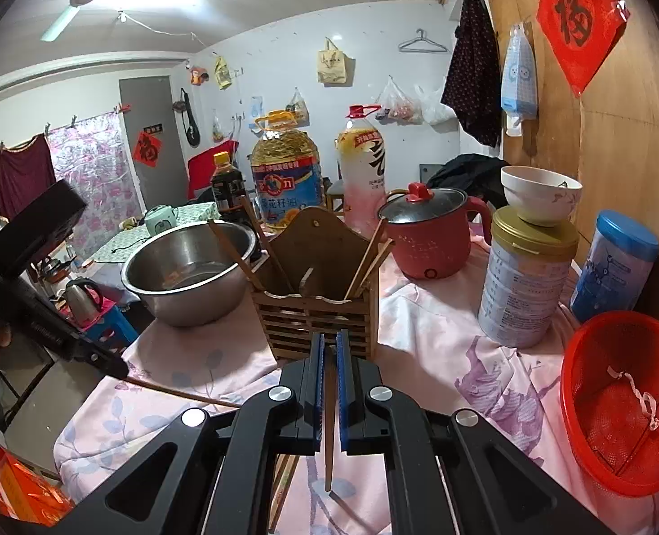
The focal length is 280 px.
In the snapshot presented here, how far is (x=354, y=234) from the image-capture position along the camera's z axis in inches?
12.29

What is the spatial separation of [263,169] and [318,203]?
15.6 centimetres

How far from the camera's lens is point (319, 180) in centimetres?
65.1

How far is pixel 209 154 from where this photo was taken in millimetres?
2623

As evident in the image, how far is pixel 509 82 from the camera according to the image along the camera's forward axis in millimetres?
609

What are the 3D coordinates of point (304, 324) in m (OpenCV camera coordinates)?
(-0.030, 0.068, 0.326)

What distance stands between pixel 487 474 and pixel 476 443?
1.1 centimetres

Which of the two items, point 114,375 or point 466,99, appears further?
point 466,99

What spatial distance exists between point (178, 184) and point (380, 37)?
8.625 ft

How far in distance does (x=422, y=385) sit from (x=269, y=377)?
0.203 m

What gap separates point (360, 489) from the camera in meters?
0.208

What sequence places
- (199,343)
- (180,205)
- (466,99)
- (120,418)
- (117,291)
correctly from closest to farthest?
(120,418) → (199,343) → (466,99) → (117,291) → (180,205)

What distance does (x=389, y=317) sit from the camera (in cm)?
42.2

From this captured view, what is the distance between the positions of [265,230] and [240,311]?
28.6 cm

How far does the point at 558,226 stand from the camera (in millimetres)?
255

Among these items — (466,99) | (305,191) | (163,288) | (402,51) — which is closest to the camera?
(163,288)

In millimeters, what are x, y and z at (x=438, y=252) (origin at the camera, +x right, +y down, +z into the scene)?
(182, -26, 437)

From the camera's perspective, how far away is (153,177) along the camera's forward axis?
2.405m

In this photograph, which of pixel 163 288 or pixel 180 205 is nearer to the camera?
pixel 163 288

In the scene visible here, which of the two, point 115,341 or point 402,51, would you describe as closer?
point 115,341

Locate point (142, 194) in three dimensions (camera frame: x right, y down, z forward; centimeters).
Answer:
(-191.3, -75.1, 228.9)

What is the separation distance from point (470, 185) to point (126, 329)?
5.706 feet

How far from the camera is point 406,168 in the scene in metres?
2.411
